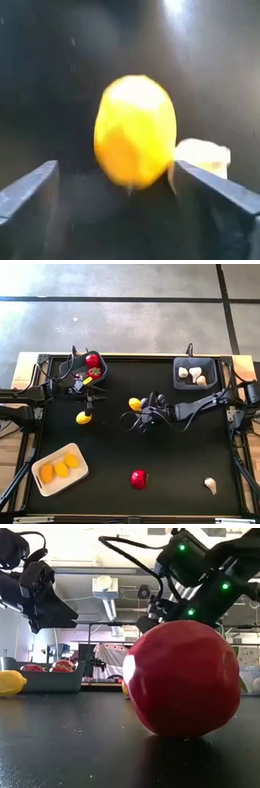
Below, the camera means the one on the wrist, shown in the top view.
Is the gap between the fingertips and the lemon at (135, 130) smaller than 0.9 centimetres? True or false?
=> False.
How far ahead of the fingertips is the garlic bulb at (202, 157), measured along the gripper's pointing direction? Measure in centimetres.
=> 2.5
Is the garlic bulb at (202, 157) sitting left or right of the fingertips?
=> right
